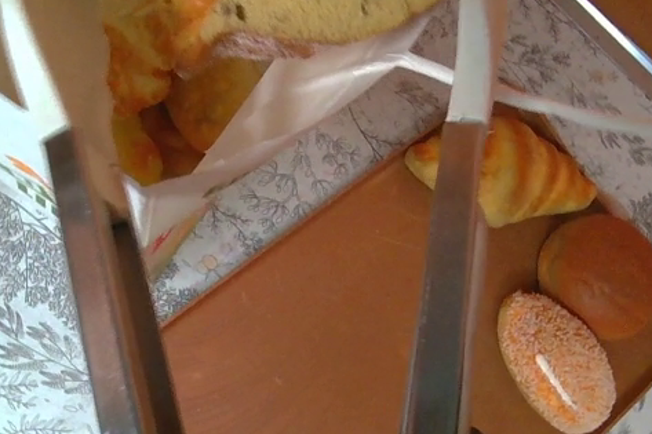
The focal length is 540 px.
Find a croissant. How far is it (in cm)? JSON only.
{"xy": [510, 168], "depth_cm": 37.0}
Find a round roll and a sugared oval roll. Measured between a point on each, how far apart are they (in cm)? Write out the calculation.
Round roll: at (601, 274), depth ~ 38.0 cm
Sugared oval roll: at (554, 361), depth ~ 36.4 cm
Gap across the image ~ 7.3 cm
Depth gap = 38.0 - 36.4 = 1.6 cm
Straight-line distance = sqrt(gap across the image**2 + depth gap**2) = sqrt(7.3**2 + 1.6**2) = 7.5 cm
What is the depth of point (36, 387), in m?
0.346
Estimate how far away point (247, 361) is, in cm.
36.9
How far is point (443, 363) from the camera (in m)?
0.080
